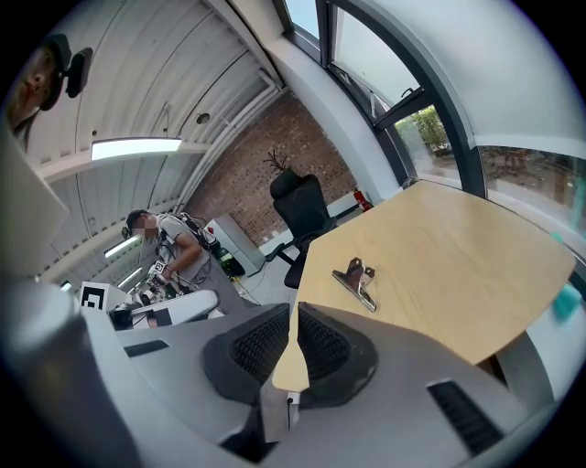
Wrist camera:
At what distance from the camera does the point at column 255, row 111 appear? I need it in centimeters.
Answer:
Roughly 196.5 cm.
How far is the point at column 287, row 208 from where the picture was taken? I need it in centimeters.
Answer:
I'd estimate 129.0 cm.
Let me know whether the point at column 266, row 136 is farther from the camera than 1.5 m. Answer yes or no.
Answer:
Yes
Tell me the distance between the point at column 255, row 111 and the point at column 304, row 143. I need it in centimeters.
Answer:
About 108.2 cm, straight-line.
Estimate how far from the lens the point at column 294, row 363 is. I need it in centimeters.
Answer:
Close to 23.1 cm.
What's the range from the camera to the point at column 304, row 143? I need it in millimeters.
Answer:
About 2283 mm from the camera.
